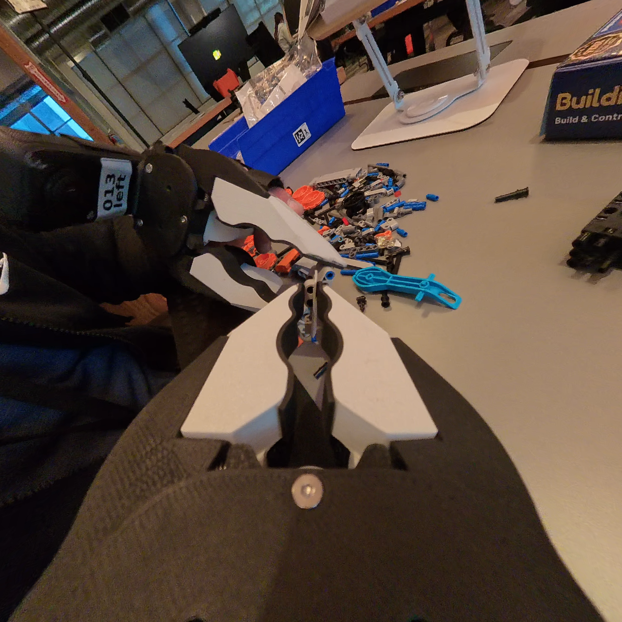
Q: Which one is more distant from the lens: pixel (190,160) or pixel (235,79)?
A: Looks like pixel (235,79).
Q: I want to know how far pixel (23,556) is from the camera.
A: Maybe 15.6 cm.
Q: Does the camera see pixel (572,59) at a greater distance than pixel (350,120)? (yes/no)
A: no
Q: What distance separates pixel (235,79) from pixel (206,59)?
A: It comes to 55.1 cm.
